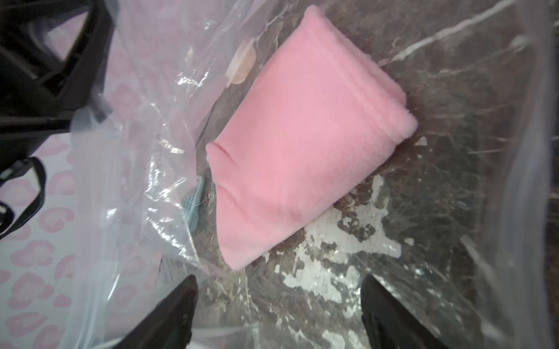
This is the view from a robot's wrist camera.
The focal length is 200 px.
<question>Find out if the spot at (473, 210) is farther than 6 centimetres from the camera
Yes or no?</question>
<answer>yes</answer>
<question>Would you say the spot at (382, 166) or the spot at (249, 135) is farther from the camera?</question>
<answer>spot at (249, 135)</answer>
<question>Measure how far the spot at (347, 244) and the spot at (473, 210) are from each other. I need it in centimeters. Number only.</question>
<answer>8.0</answer>
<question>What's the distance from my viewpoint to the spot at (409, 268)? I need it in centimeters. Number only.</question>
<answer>12.5</answer>
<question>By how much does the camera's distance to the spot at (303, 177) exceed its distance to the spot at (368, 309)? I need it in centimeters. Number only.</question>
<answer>7.8</answer>
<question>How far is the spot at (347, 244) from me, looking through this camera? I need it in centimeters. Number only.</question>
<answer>16.0</answer>
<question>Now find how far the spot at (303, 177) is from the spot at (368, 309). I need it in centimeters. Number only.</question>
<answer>9.7</answer>
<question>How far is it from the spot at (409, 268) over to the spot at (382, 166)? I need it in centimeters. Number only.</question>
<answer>6.7</answer>
